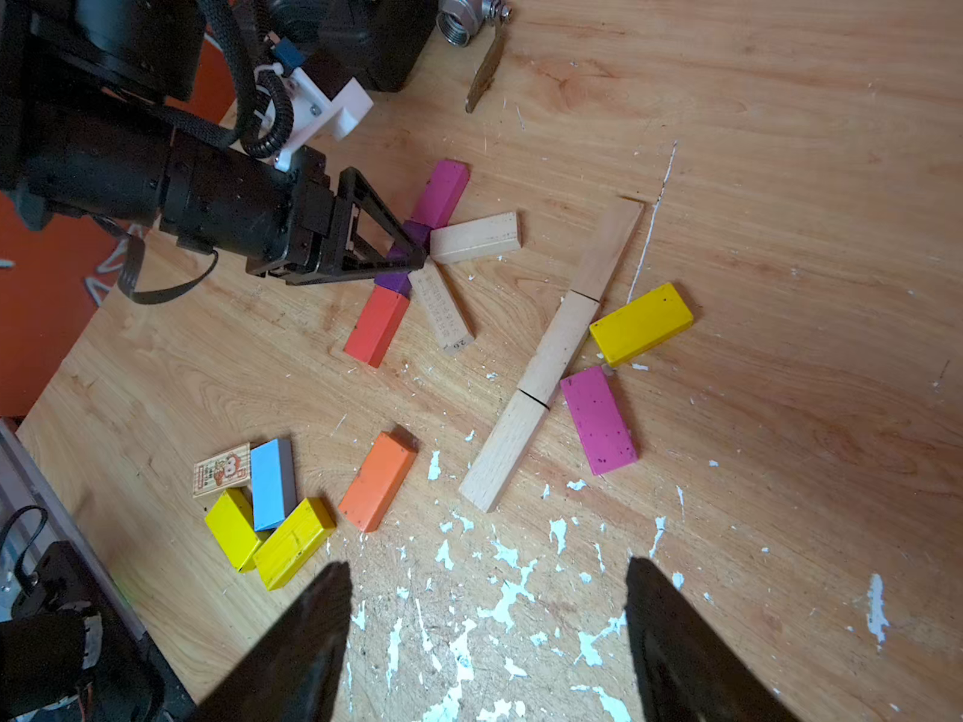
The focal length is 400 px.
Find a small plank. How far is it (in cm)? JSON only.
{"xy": [224, 468], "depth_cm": 34.2}
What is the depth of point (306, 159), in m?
0.251
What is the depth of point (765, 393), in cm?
24.5
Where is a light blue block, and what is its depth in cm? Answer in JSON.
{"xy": [273, 481], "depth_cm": 32.1}
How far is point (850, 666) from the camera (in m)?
0.200
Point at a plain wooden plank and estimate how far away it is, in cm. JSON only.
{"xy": [446, 305], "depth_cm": 32.2}
